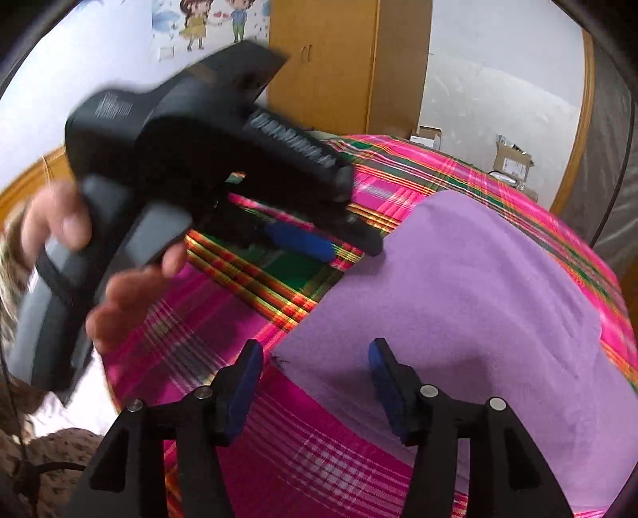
### Has point (401, 306) got more than 210 mm of space between it and the camera? (yes/no)
No

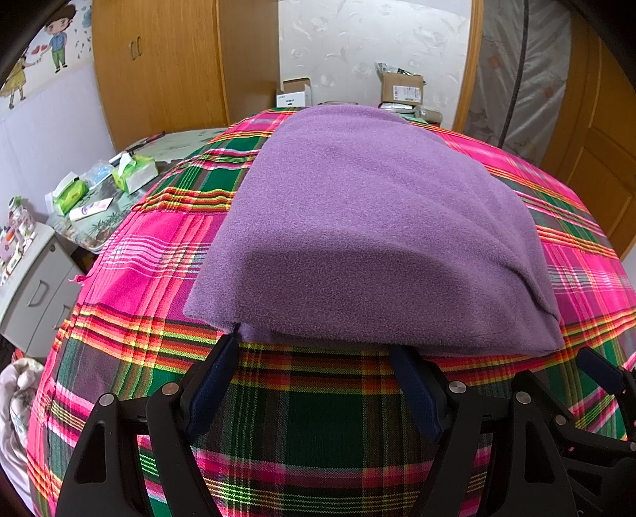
### Has point (345, 441) got more than 70 mm of space between it and the camera? (yes/no)
Yes

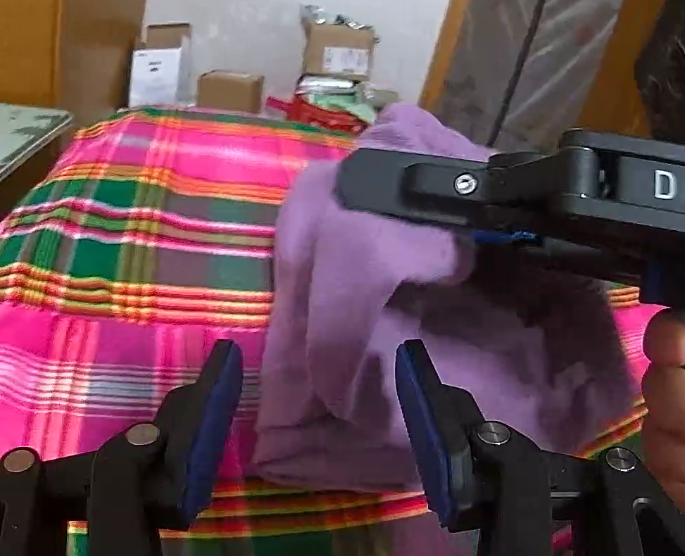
### Has point (374, 110) got more than 2000 mm of space between it and the camera? (yes/no)
No

